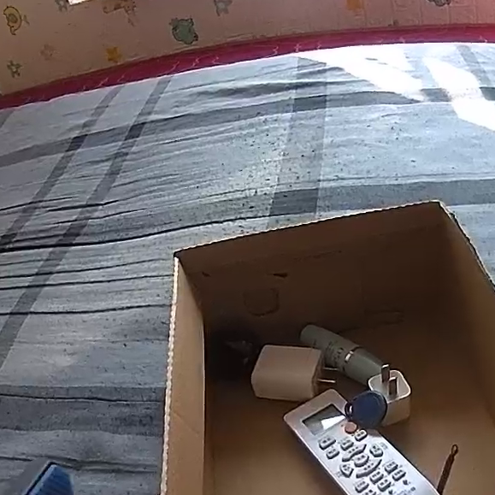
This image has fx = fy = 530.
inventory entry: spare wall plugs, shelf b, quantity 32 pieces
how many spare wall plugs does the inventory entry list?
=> it lists 32 pieces.
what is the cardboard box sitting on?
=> a grey striped bedsheet
I want to know how far the white remote control at x=363, y=474 is from the camera.
=> 13.2 in
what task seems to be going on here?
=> sorting small items in a box
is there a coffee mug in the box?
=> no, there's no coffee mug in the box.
